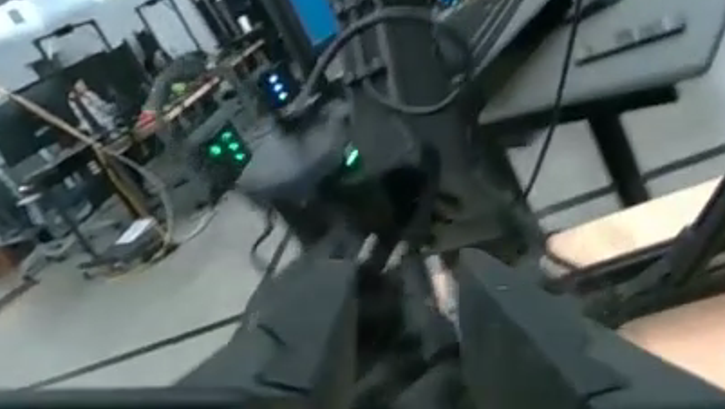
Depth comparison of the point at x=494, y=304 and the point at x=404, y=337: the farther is the point at x=404, y=337.
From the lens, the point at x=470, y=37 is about 118.7 centimeters away.
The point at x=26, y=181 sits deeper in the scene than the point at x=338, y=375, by 428.5 centimeters.
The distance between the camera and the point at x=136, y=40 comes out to 516.2 centimeters.
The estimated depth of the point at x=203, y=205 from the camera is 501.5 centimeters.
